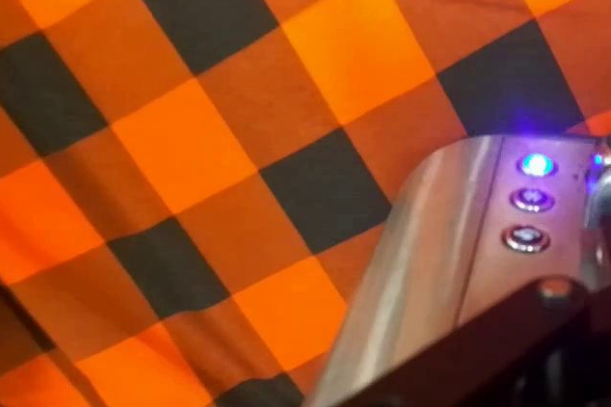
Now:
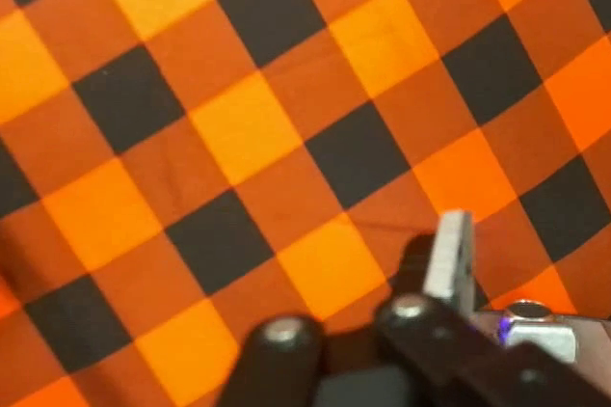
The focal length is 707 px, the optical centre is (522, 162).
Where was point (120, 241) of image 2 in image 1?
out of view
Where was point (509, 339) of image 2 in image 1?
[597, 193]
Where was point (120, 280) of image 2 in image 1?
[82, 41]
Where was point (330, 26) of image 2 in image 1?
out of view
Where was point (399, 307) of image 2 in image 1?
on the gripper
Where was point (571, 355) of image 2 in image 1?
out of view
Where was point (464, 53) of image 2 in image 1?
out of view
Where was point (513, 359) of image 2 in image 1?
on the gripper
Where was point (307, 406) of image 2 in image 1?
on the gripper
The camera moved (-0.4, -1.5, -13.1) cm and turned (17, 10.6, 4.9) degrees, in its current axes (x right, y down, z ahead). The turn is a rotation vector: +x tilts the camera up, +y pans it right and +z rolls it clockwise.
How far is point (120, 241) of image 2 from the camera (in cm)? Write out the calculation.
In image 1: out of view, so can't triangulate
Estimated depth ≈ 35.4 cm
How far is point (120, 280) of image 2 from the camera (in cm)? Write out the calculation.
In image 1: (82, 41)
Lens distortion: small
Corrected for the turn = (82, 41) rotated by (-17, -10.6, -4.9) degrees = (-128, 301)
Parallax in x = -128 - 120 = -248 px
Pixels from centre = -128 - 522 = -650 px
Depth = (focal length * move right - pixels from centre * move ahead) / parallax = (707 * (-0.4) - (-650) * (-13.1)) / (-248) = (-282.8 - 8515) / (-248) = -8797.8 / (-248) = 35.5 cm
